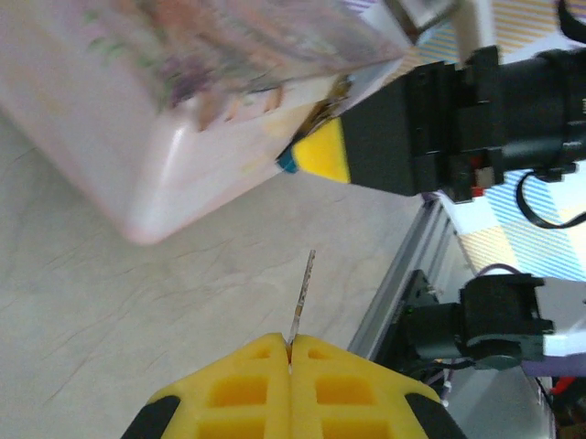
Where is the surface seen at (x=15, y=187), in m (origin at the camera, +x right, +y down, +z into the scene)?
(-0.152, -0.018, 0.198)

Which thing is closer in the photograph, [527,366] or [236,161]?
[236,161]

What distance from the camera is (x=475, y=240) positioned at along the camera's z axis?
0.688 meters

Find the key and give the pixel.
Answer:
(302, 291)

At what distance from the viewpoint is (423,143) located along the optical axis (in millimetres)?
180

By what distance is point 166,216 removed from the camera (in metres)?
0.158

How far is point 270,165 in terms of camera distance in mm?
222

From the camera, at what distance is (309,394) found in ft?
0.211

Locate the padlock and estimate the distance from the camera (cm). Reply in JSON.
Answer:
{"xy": [286, 164], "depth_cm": 22.2}

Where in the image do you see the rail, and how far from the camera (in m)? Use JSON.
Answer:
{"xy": [402, 274], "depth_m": 0.489}

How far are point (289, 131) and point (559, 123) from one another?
12.9 centimetres

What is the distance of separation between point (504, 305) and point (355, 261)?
0.510 ft

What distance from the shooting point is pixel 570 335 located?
316mm

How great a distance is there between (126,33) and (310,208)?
11.11 inches

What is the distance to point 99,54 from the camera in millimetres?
121

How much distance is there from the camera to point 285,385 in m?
0.067

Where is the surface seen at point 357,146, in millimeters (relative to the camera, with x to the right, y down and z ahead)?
(36, -39, 187)

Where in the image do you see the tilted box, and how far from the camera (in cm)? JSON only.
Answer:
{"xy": [183, 110], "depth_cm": 11.4}

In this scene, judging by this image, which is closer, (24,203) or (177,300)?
(24,203)

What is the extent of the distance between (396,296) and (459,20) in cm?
35.0

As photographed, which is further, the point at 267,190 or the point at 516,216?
the point at 516,216
